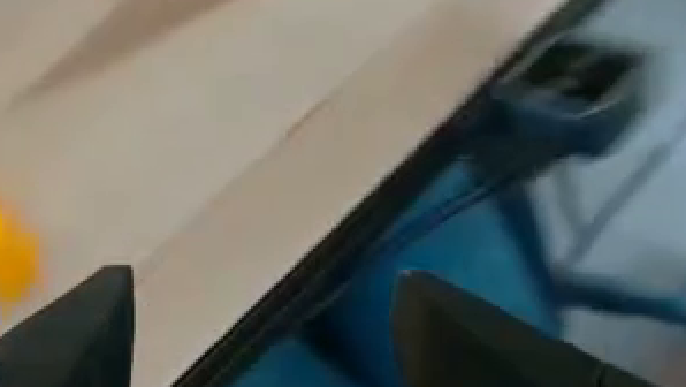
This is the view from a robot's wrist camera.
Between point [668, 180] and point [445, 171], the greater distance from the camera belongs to point [668, 180].
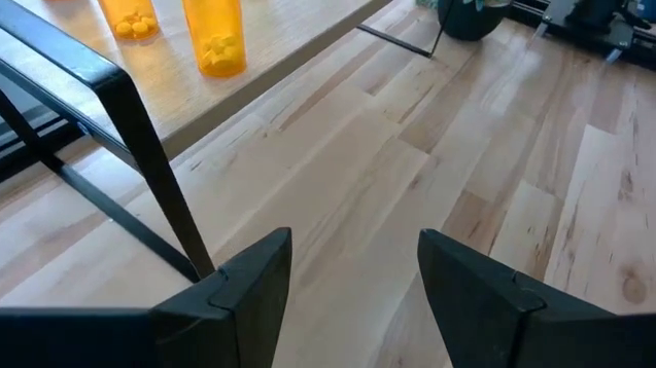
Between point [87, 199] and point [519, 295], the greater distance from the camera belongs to point [87, 199].
